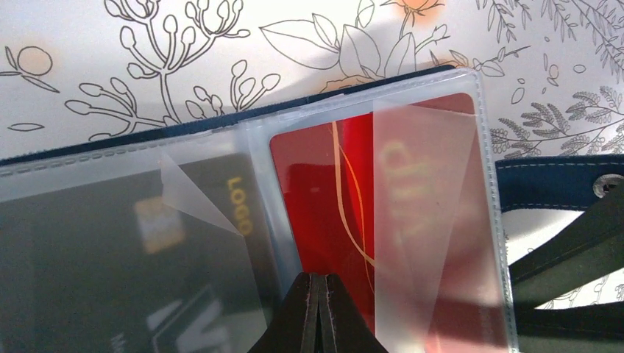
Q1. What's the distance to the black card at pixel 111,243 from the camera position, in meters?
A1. Roughly 0.079 m from the viewpoint.

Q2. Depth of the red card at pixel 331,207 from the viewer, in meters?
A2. Around 0.092 m.

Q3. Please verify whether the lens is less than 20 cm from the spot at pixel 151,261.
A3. Yes

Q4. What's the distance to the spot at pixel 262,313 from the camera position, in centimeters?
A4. Roughly 9.1 cm from the viewpoint.

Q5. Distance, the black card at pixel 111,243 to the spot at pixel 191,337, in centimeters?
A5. Best guess: 3.2 cm.

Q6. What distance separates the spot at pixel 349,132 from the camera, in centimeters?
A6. I'd say 9.1 cm.

